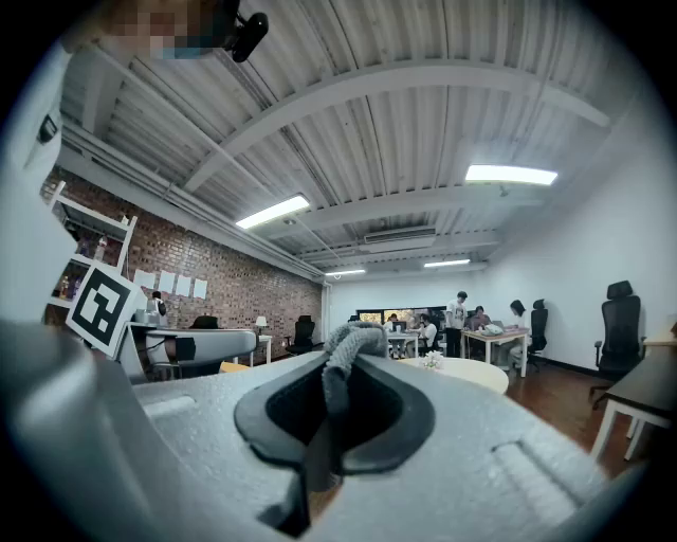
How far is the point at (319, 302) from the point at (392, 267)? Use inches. 116.5
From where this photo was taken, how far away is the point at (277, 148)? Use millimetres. 1521
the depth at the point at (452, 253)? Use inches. 175.7
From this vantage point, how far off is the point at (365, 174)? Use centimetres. 193.4
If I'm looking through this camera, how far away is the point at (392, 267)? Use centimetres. 517.2
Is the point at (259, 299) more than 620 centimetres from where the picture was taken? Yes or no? No
